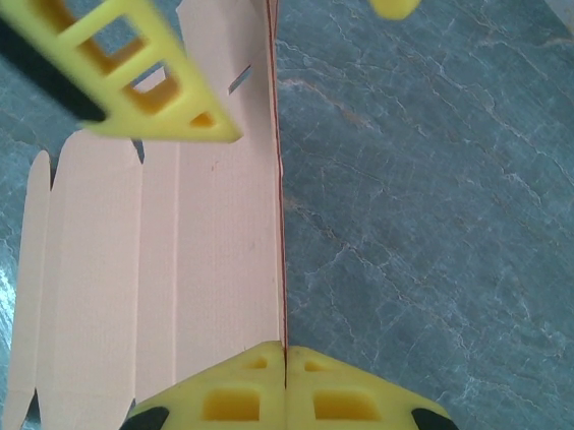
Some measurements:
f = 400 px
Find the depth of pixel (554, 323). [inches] Close to 13.0 inches.
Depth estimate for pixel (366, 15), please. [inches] Looks like 15.1 inches.
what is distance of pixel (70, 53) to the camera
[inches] 2.8 inches, roughly.
